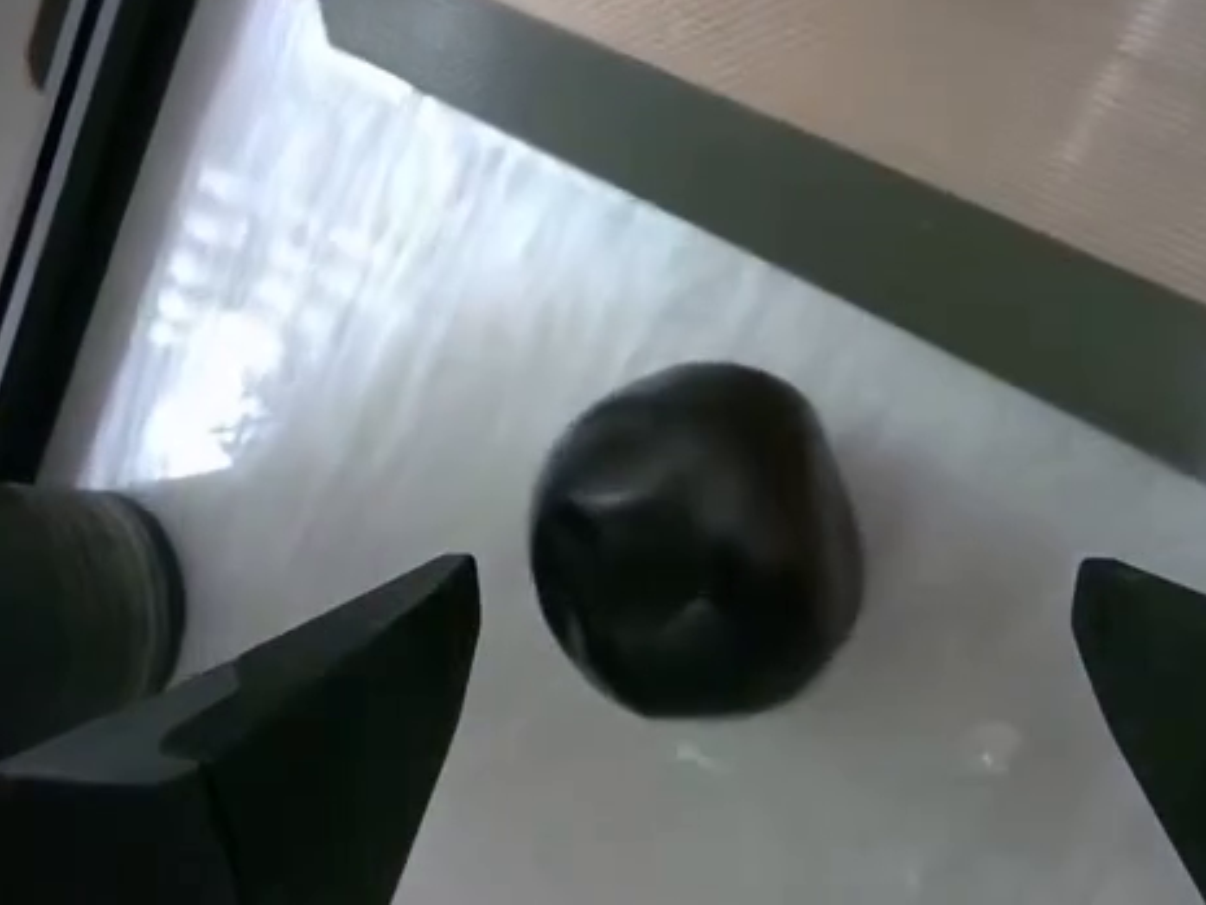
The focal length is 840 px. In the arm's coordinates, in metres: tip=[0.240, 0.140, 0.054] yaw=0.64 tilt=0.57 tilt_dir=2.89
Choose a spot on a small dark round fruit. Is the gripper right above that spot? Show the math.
Small dark round fruit: at (701, 535)
Going straight down, the gripper lands at: (797, 588)
Error right in the image ≈ -0.012 m
Error up in the image ≈ 0.007 m
Image right, in the arm's axes = (cos(yaw), sin(yaw)) = (cos(0.64), sin(0.64)) = (0.802, 0.597)
Image up, in the arm's axes = (-sin(yaw), cos(yaw)) = (-0.597, 0.802)
Move = error right · image right + error up · image up = -0.012 · (0.802, 0.597) + 0.007 · (-0.597, 0.802) = (-0.014, -0.002) m
New position = tip + move = (0.240, 0.140) + (-0.014, -0.002) = (0.226, 0.138) m
Length of the move = √((-0.014)² + (-0.002)²) = 0.014 m
Lined up (within 0.02 m)? 0.014 < 0.02, so yes
